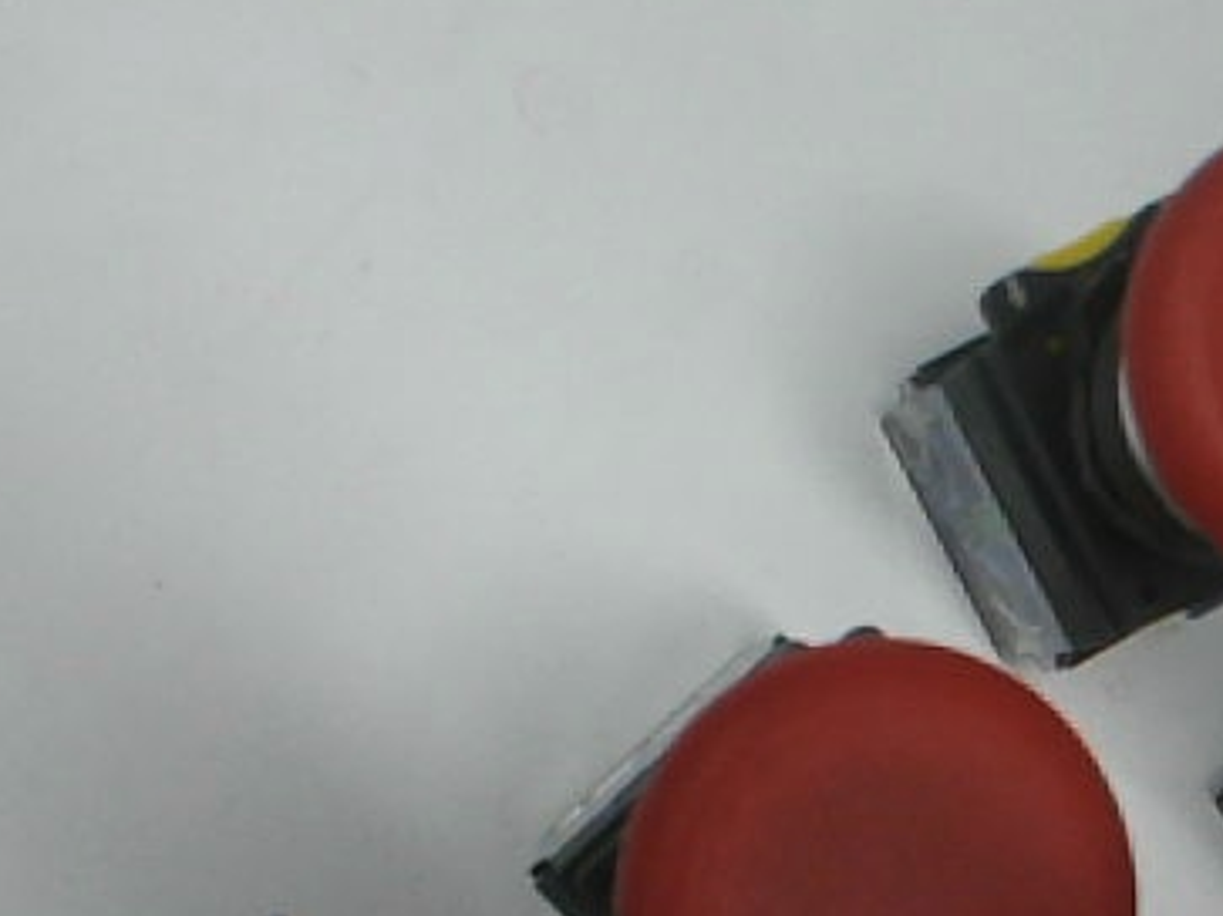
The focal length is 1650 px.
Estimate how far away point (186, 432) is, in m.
0.181
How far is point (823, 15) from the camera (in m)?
0.198
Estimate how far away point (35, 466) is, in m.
0.178
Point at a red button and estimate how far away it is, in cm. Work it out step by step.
Location: (881, 894)
Opposite edges: (618, 909), (1133, 909)
Span in pixels = 1133 − 618 = 515 px
Actual span ≈ 3.8 cm
Distance = focal length × actual span ÷ span in pixels = 1650 × 3.8 ÷ 515 = 12.2 cm
